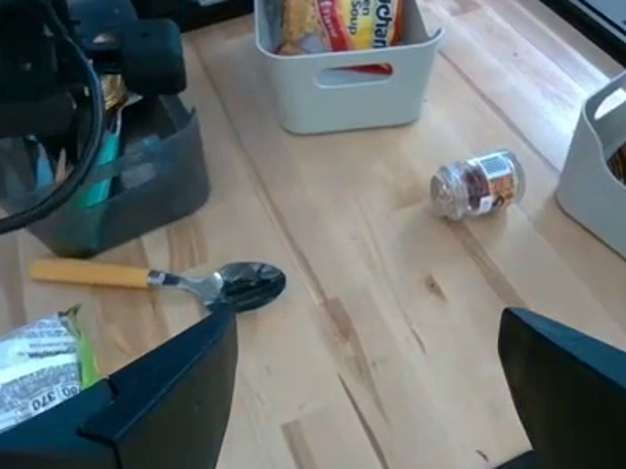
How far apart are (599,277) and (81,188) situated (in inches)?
13.63

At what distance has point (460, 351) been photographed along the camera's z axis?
0.316m

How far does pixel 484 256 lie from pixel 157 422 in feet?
1.050

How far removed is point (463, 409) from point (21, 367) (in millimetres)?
250

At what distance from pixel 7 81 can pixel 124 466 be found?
10.55 inches

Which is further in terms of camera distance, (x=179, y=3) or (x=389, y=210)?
(x=179, y=3)

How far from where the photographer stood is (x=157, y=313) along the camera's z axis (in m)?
0.346

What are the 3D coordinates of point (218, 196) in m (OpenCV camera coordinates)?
(-0.072, -0.029, 0.403)

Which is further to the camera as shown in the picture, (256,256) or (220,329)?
(256,256)

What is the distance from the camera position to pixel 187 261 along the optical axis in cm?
36.9

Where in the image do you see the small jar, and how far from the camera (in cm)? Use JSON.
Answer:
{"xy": [476, 183], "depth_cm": 34.9}

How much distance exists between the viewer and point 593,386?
0.078 meters

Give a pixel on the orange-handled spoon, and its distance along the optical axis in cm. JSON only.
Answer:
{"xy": [169, 280], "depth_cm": 35.3}

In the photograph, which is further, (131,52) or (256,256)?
(256,256)

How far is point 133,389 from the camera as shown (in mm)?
71

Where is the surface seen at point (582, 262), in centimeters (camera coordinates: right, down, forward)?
(18.6, 2.0, 34.7)

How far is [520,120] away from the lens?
0.431 m

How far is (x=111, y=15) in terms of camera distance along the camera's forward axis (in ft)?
1.678

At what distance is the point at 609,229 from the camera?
33.7 cm
